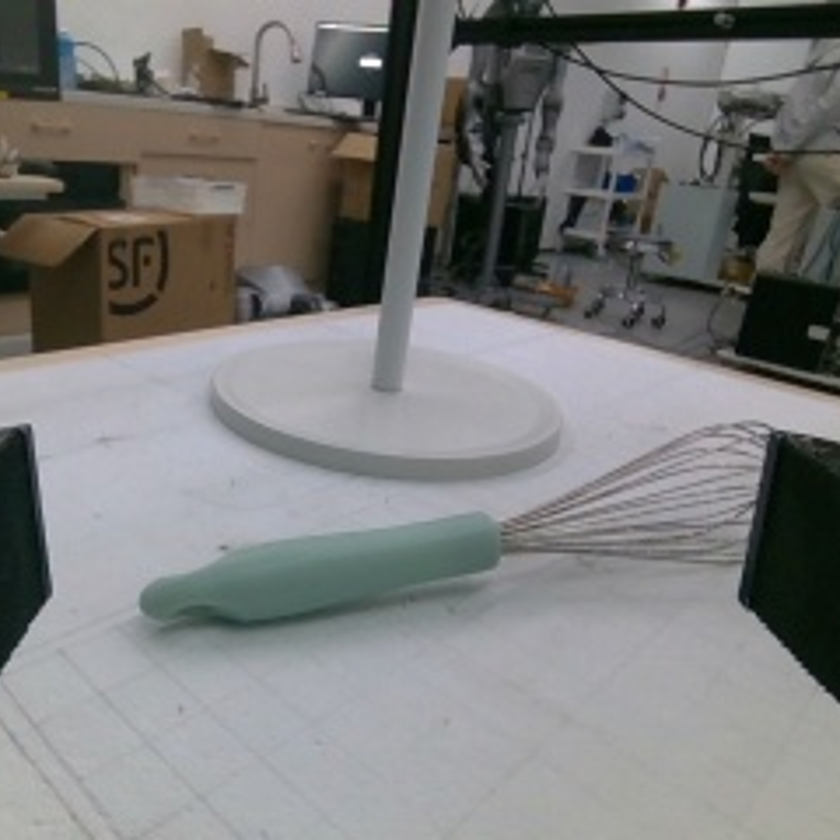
1. How wide must the gripper open to fit around the pale green handle?
2.4 cm
2. how long is the pale green handle actually, not in the image
13.0 cm
3. So how far away from us is the pale green handle in this picture?
25.4 cm
